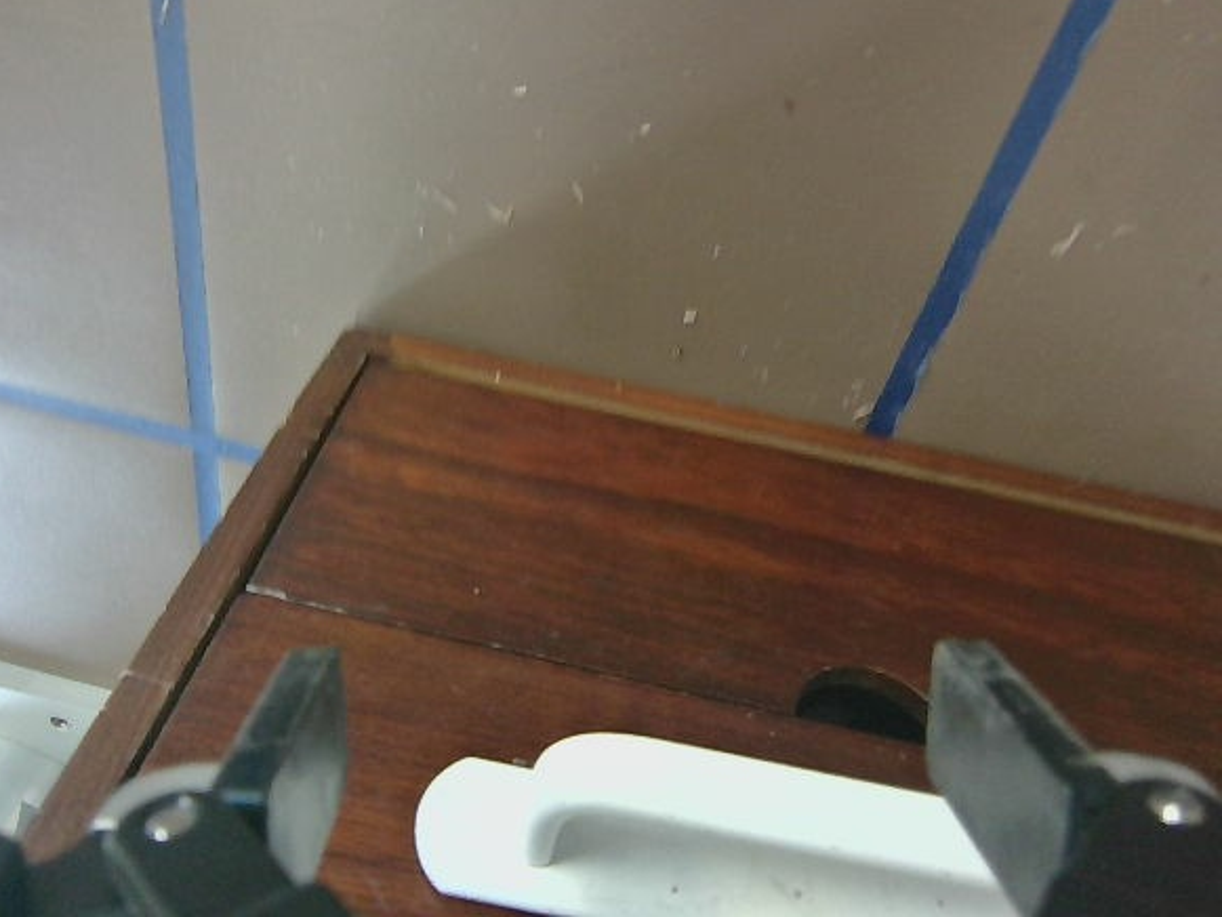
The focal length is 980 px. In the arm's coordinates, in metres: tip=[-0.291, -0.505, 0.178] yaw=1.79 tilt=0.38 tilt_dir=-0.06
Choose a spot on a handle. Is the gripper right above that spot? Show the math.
Handle: at (718, 831)
Spot straight below the gripper: (671, 242)
Error right in the image ~ 0.015 m
Error up in the image ~ -0.045 m
Image right, in the arm's axes = (cos(yaw), sin(yaw)) = (cos(1.79), sin(1.79)) = (-0.217, 0.976)
Image up, in the arm's axes = (-sin(yaw), cos(yaw)) = (-0.976, -0.217)
Move = error right * image right + error up * image up = 0.015 * (-0.217, 0.976) + (-0.045) * (-0.976, -0.217) = (0.041, 0.024) m
Goal = tip + move = (-0.291, -0.505) + (0.041, 0.024) = (-0.250, -0.481) m
Distance to move = sqrt(0.041**2 + 0.024**2) = 0.048 m
Lined up (within 0.02 m)? 0.048 >= 0.02, so no
